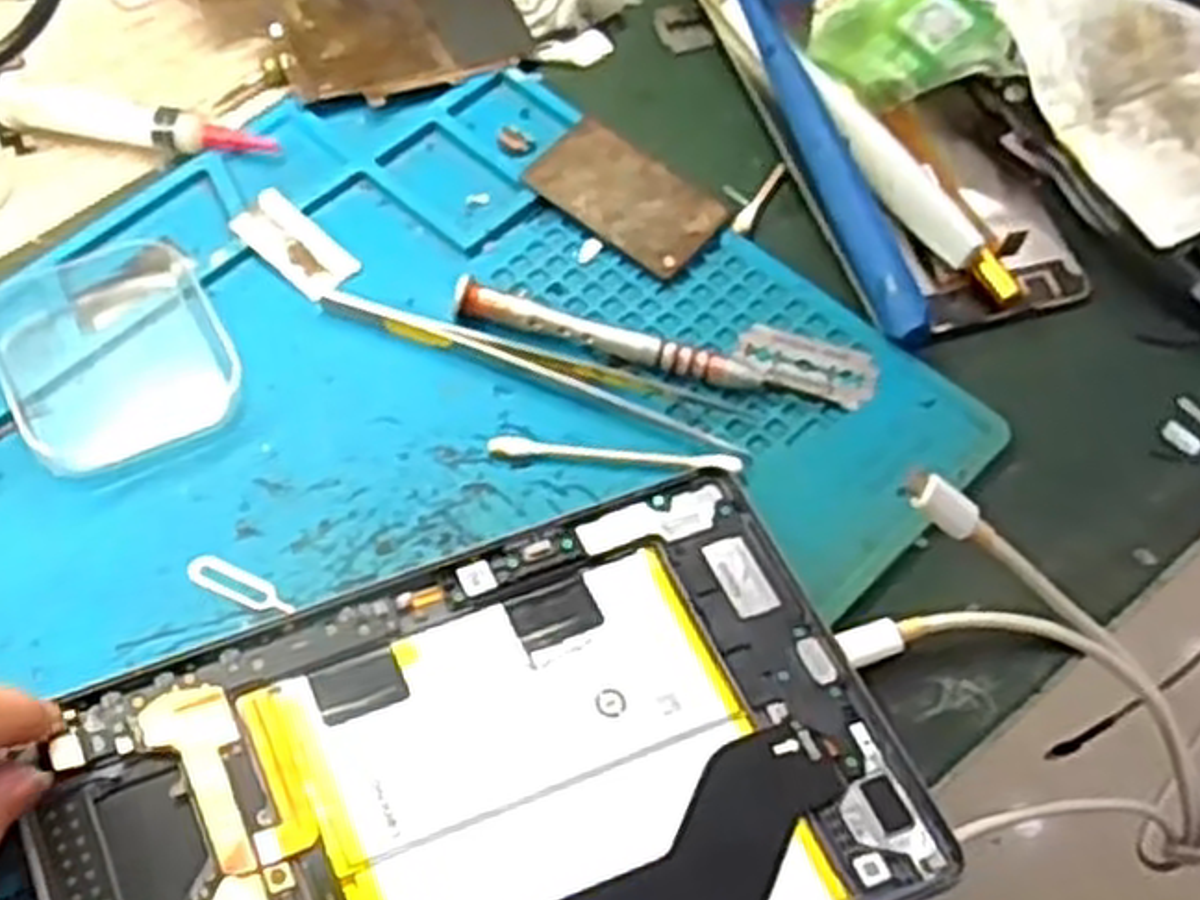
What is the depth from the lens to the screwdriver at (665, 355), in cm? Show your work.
Opposite edges: (455, 309), (875, 386)
Actual size across the line of sight ≈ 12.6 cm
Size in the image = √((875 - 455)² + (386 - 309)²) = 427 px
Focal length ≈ 1300 px
Depth = focal length × actual size / size in the image = 1300 × 12.6 / 427 = 38.4 cm
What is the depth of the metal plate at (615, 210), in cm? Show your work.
Opposite edges: (550, 147), (705, 251)
Actual size across the line of sight ≈ 6.0 cm
Size in the image = √((705 - 550)² + (251 - 147)²) = 187 px
Depth = focal length × actual size / size in the image = 1300 × 6.0 / 187 = 41.7 cm
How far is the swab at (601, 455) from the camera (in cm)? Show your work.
Opposite edges: (486, 447), (743, 467)
Actual size across the line of sight ≈ 7.3 cm
Size in the image = √((743 - 486)² + (467 - 447)²) = 258 px
Depth = focal length × actual size / size in the image = 1300 × 7.3 / 258 = 36.8 cm
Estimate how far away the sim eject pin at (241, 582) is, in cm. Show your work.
Opposite edges: (189, 562), (293, 613)
Actual size across the line of sight ≈ 3.1 cm
Size in the image = √((293 - 189)² + (613 - 562)²) = 116 px
Depth = focal length × actual size / size in the image = 1300 × 3.1 / 116 = 34.7 cm
